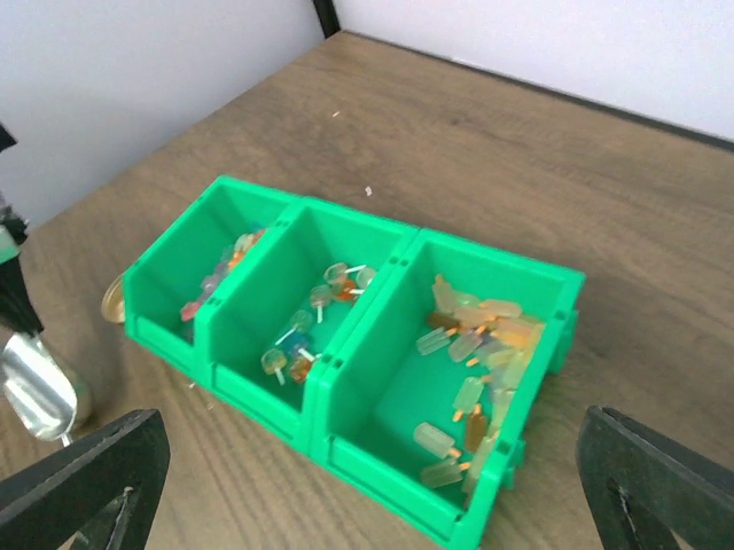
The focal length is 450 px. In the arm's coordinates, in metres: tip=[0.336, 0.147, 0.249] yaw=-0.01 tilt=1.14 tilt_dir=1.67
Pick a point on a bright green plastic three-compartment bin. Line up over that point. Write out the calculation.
Bright green plastic three-compartment bin: at (362, 400)
Where the gripper would land: below the image
Offset right in the image ~ -0.056 m
Offset up in the image ~ 0.102 m
Image right, in the arm's axes = (cos(yaw), sin(yaw)) = (cos(-0.01), sin(-0.01)) = (1.000, -0.010)
Image up, in the arm's axes = (-sin(yaw), cos(yaw)) = (0.010, 1.000)
Move = offset right * image right + offset up * image up = -0.056 * (1.000, -0.010) + 0.102 * (0.010, 1.000) = (-0.055, 0.103) m
New position = tip + move = (0.336, 0.147) + (-0.055, 0.103) = (0.281, 0.250) m
Length of the move = sqrt((-0.055)**2 + 0.103**2) = 0.117 m
Lined up before the move (within 0.02 m)? 0.117 >= 0.02, so no
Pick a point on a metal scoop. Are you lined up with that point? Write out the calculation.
Metal scoop: at (49, 398)
Where the gripper would land: below the image
Offset right in the image ~ -0.356 m
Offset up in the image ~ 0.135 m
Image right, in the arm's axes = (cos(yaw), sin(yaw)) = (cos(-0.01), sin(-0.01)) = (1.000, -0.010)
Image up, in the arm's axes = (-sin(yaw), cos(yaw)) = (0.010, 1.000)
Move = offset right * image right + offset up * image up = -0.356 * (1.000, -0.010) + 0.135 * (0.010, 1.000) = (-0.355, 0.139) m
New position = tip + move = (0.336, 0.147) + (-0.355, 0.139) = (-0.019, 0.286) m
Length of the move = sqrt((-0.355)**2 + 0.139**2) = 0.381 m
Lined up (within 0.02 m)? 0.381 >= 0.02, so no
